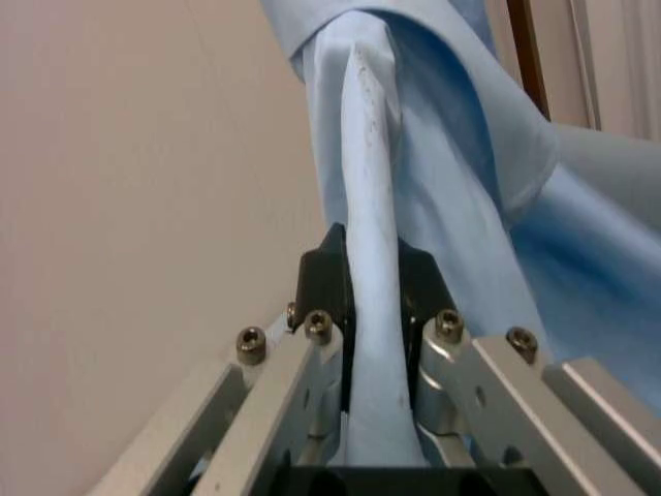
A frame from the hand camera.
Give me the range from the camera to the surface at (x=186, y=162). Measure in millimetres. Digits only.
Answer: 587
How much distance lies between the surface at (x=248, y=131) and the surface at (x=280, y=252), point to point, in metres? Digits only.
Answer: 0.189
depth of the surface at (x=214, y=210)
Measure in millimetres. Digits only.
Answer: 620
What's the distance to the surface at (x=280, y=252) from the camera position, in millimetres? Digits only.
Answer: 687
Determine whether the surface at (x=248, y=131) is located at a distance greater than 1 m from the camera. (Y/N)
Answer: N
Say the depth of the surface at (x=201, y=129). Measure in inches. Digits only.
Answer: 23.7
